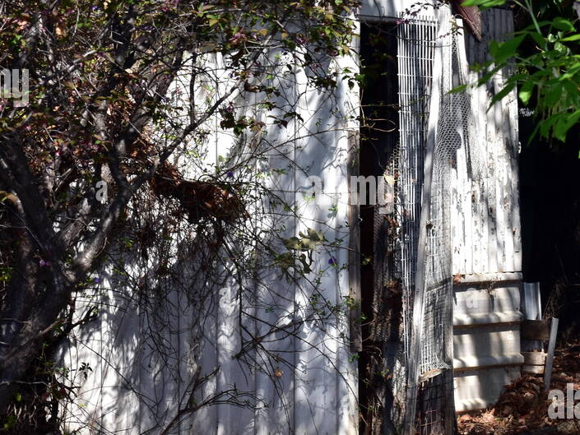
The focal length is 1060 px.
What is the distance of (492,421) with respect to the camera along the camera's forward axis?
29.4 ft

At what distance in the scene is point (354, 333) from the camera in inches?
290

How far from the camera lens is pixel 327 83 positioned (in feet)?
20.2

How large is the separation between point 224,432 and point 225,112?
2.57m

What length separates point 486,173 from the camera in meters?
9.41

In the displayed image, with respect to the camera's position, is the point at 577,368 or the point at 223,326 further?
the point at 577,368

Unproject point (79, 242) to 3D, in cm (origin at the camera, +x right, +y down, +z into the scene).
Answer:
(-117, 14, 599)

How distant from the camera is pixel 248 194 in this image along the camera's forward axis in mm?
7056

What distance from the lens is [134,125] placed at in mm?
5643

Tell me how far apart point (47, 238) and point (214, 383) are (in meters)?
2.29

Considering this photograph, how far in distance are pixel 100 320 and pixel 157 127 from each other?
155cm

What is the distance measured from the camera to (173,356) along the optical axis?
730cm

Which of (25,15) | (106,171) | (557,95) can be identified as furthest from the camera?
(106,171)

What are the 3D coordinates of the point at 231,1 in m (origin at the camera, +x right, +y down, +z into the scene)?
(-0.30, -1.11, 5.48)

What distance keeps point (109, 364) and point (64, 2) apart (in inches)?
116

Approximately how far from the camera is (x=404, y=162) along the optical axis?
7.44 meters

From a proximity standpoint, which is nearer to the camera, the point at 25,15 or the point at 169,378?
the point at 25,15

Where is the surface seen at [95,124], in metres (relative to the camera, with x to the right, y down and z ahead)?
(-0.98, -0.47, 5.42)

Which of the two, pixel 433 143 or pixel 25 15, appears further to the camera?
pixel 433 143

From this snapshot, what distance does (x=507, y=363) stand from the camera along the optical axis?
946 centimetres

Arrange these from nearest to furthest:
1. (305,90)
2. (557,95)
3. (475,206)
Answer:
(557,95) < (305,90) < (475,206)

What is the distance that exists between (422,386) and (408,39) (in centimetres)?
243

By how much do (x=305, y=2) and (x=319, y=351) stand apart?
257 centimetres
